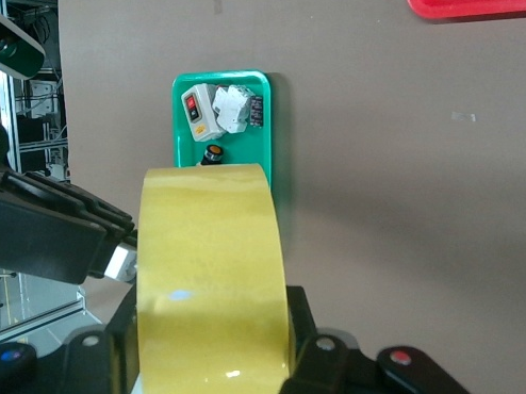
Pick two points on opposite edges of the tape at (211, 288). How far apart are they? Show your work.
Actual size ≈ 4.8 cm
Endpoints: (137, 292), (284, 286)
Size in the image = √((284 − 137)² + (292 − 286)²) = 147 px
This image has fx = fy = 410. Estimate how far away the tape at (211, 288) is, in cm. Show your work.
Distance = focal length × actual size ÷ size in the image = 410 × 4.8 ÷ 147 = 13.4 cm
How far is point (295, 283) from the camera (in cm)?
74.0
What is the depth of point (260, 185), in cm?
16.1
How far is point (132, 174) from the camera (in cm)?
106.5
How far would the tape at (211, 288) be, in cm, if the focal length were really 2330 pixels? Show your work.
Distance = focal length × actual size ÷ size in the image = 2330 × 4.8 ÷ 147 = 76.1 cm
